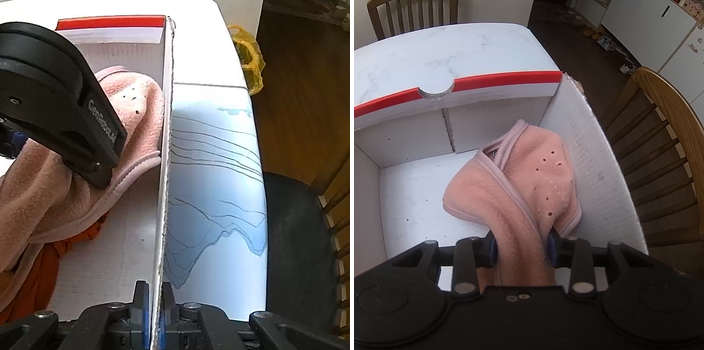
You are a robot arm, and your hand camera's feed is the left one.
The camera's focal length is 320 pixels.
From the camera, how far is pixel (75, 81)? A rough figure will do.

10 cm.

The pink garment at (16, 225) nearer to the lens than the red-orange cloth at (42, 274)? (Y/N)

Y.

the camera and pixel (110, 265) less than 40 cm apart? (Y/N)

Y.

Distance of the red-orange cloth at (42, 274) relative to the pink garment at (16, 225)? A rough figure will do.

6 cm.

